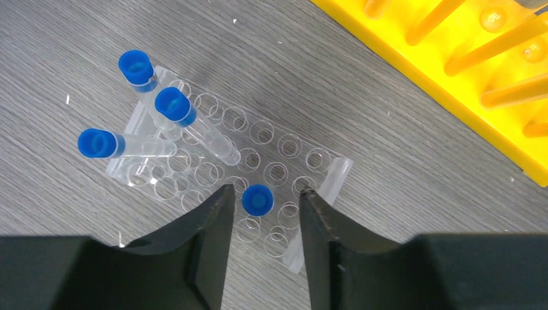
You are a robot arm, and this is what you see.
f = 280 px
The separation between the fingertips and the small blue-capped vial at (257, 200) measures 4 cm.
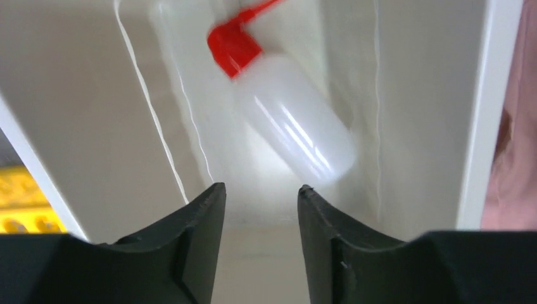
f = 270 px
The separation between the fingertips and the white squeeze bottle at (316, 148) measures 8 cm.
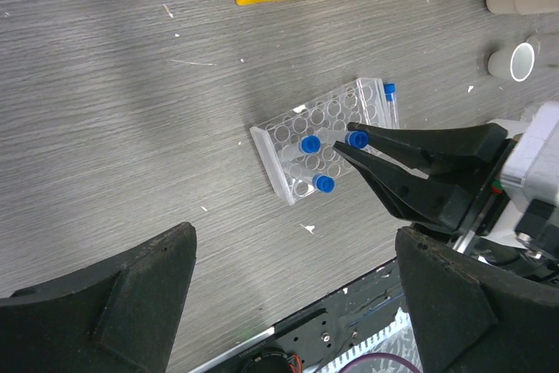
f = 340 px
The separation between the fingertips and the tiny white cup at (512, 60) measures 40 cm.
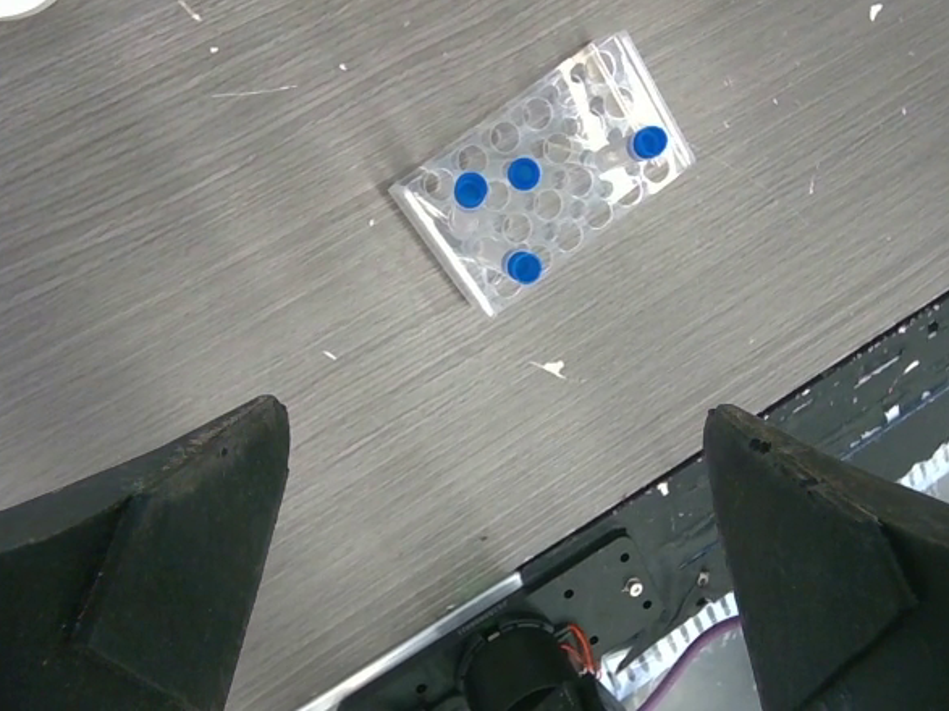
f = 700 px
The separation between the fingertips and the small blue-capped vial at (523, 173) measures 15 cm.
